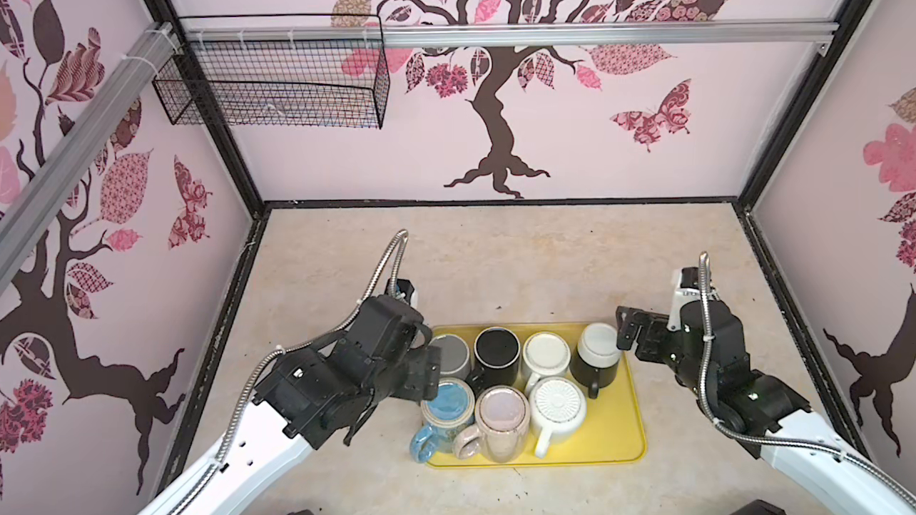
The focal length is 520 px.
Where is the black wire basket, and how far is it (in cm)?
(222, 68), 96.6 cm
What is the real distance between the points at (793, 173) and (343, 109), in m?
0.97
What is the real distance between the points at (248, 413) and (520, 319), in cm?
62.7
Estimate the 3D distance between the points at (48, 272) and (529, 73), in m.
0.85
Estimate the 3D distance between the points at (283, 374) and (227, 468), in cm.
8.8
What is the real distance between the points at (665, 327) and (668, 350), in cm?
3.6
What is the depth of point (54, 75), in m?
0.68
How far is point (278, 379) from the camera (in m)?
0.48
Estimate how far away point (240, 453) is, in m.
0.44
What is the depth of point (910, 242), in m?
0.82
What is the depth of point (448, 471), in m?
0.84
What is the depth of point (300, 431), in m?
0.45
